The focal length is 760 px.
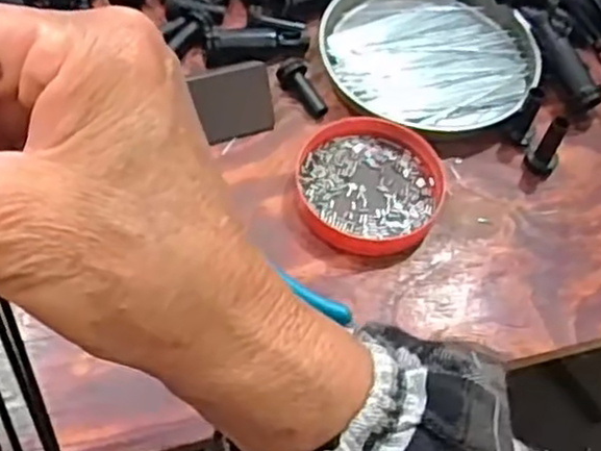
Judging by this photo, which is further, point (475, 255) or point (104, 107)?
point (475, 255)

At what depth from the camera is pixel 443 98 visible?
47.3 cm

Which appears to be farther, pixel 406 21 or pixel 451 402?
pixel 406 21

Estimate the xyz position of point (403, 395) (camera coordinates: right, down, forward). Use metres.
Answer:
(0.028, 0.046, 0.206)

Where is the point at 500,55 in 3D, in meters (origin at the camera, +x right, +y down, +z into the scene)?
(0.130, -0.110, 0.494)

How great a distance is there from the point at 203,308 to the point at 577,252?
1.005 feet

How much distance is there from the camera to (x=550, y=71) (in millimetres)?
482

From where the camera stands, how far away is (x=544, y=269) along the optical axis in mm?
418

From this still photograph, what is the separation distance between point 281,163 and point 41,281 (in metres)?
0.28

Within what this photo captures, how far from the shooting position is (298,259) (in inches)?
15.84

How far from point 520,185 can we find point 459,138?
0.05 metres

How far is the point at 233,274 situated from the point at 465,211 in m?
0.28

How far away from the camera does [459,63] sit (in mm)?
489

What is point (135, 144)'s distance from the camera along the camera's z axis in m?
0.17

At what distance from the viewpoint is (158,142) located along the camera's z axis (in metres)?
0.17

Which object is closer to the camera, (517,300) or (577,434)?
(517,300)

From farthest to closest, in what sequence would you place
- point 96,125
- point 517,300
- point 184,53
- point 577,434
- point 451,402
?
point 577,434, point 184,53, point 517,300, point 451,402, point 96,125

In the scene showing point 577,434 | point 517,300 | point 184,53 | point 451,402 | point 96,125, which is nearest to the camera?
point 96,125

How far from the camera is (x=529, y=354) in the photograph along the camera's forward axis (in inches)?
15.16

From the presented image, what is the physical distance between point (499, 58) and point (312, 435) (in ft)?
1.18

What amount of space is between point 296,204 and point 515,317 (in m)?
0.13

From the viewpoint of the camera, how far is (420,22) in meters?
0.51

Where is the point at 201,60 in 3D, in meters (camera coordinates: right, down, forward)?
(-0.063, -0.104, 0.478)
